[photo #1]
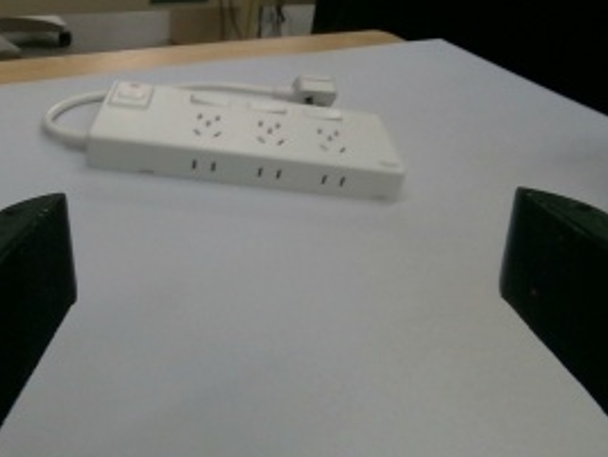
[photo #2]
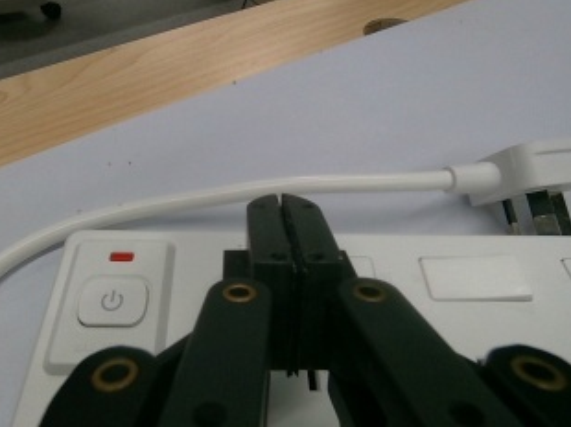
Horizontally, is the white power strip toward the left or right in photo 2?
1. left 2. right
2
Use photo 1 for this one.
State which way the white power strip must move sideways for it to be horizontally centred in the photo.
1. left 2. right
2
